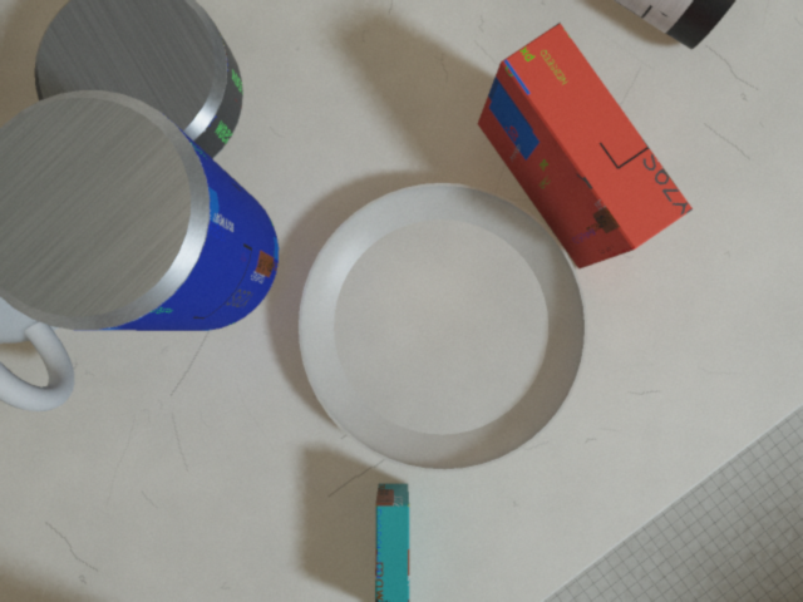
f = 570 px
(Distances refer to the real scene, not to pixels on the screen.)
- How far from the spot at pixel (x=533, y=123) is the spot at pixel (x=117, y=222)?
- 6.1 in.
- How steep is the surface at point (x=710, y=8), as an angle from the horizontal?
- 48°.
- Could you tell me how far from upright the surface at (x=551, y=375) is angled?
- 57°.
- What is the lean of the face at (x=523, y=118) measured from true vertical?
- 0°.
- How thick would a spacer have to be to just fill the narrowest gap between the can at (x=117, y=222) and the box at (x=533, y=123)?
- 4.4 in.
